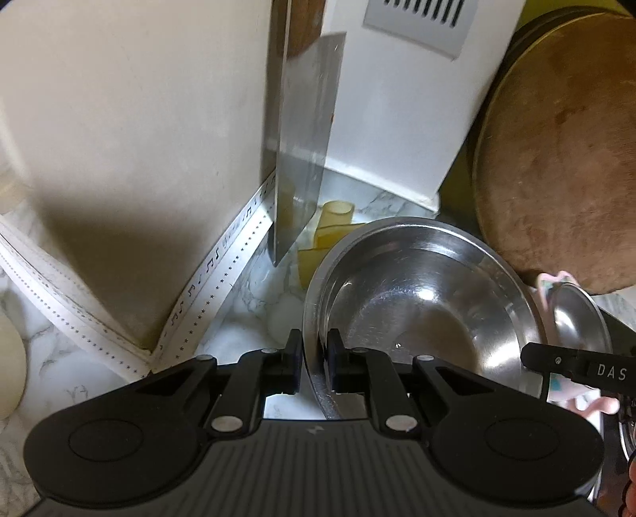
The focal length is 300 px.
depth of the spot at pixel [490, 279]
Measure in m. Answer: Roughly 0.200 m from the viewpoint.
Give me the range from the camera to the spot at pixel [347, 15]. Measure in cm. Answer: I'd estimate 17.4 cm.
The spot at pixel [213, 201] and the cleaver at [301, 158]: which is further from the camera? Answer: The more distant is the cleaver at [301, 158].
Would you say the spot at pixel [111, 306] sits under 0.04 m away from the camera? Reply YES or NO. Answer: NO
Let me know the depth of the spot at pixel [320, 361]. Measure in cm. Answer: About 14.0 cm from the camera.
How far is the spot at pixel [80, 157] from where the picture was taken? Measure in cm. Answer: It's about 6.2 cm away.
